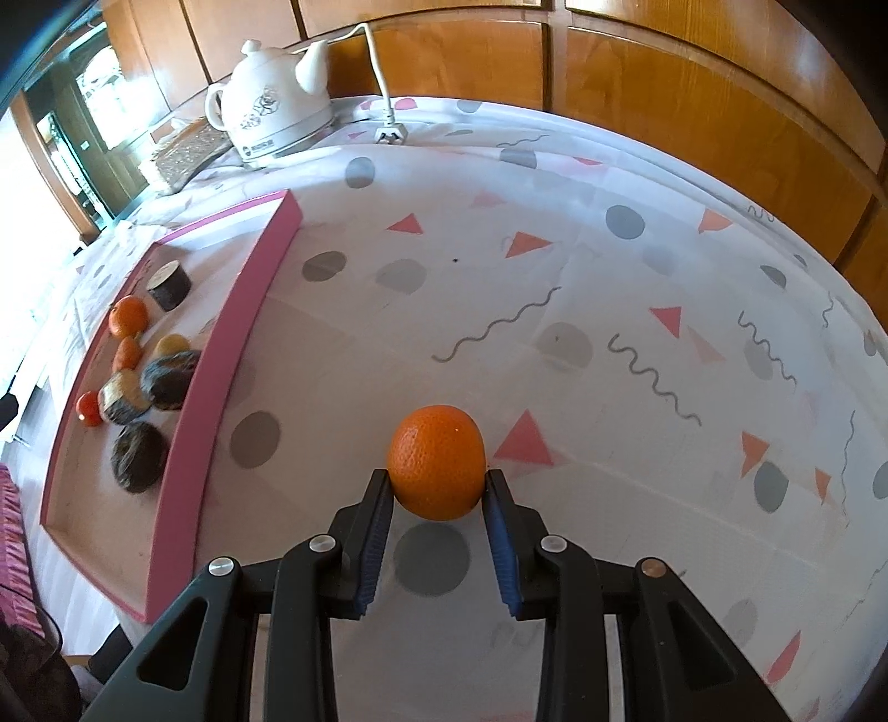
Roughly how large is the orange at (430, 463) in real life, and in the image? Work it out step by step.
Actual size ≈ 3.2 cm
Endpoints: (387, 463), (485, 463)
Apparent size = 485 − 387 = 98 px
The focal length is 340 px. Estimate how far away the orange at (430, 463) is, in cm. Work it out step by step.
Depth = focal length × actual size / apparent size = 340 × 3.2 / 98 = 11.1 cm
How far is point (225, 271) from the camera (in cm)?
22.5
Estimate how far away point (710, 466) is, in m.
0.129
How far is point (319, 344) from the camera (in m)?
0.181
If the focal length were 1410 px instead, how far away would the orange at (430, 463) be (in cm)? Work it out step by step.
Depth = focal length × actual size / apparent size = 1410 × 3.2 / 98 = 46.0 cm
